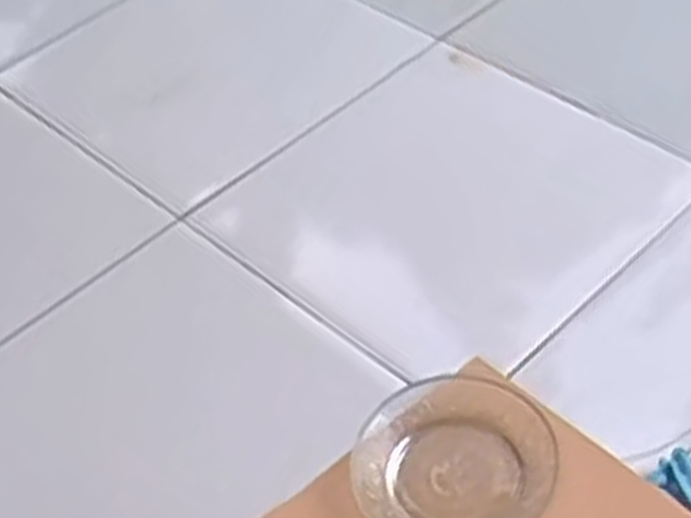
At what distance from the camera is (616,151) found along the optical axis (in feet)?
3.939

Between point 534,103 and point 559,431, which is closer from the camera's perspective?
point 559,431

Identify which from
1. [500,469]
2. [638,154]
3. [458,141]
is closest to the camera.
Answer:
[500,469]

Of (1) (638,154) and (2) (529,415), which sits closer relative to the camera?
(2) (529,415)

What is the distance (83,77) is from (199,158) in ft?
0.573

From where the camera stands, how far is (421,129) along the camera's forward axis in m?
1.384

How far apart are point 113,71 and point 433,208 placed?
0.453 metres

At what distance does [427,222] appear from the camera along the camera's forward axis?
1565mm

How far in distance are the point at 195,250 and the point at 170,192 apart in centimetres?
37.9

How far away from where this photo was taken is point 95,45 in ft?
4.621

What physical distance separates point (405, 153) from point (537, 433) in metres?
0.859

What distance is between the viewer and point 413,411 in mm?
646

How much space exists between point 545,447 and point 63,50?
0.996 meters

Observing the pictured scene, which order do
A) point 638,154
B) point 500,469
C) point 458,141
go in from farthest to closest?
point 458,141 > point 638,154 > point 500,469

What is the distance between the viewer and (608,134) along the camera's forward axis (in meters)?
1.176

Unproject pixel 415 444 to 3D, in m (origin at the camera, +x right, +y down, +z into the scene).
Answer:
(0.040, 0.106, 0.637)

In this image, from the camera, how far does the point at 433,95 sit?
1.314 metres

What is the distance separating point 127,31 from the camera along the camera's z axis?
1.382 meters

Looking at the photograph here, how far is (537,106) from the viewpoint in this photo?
122.6 centimetres

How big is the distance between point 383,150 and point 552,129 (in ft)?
0.918

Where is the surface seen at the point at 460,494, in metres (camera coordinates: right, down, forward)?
(0.064, 0.129, 0.612)

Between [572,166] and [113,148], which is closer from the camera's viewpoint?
[572,166]

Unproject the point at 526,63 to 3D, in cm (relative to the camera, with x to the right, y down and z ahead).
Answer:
(31.3, -33.9, 191.9)
